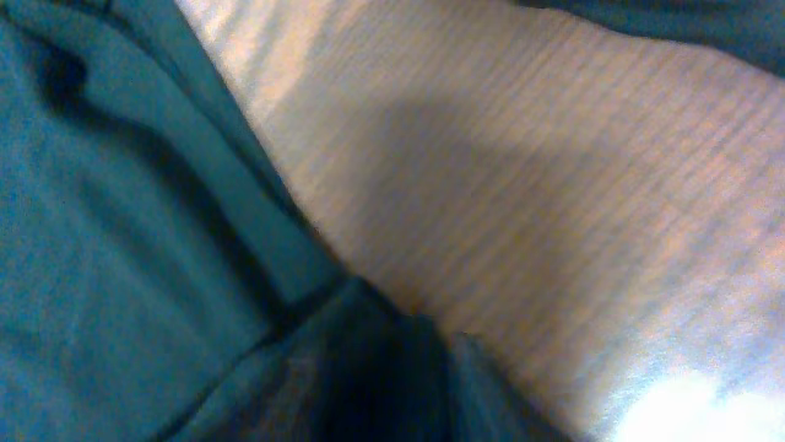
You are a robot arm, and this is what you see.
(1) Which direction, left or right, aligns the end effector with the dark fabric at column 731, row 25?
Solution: right
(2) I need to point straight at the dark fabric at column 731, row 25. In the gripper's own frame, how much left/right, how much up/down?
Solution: right: 3.0 inches, up: 2.9 inches
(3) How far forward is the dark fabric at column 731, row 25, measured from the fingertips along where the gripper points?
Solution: approx. 1.1 inches
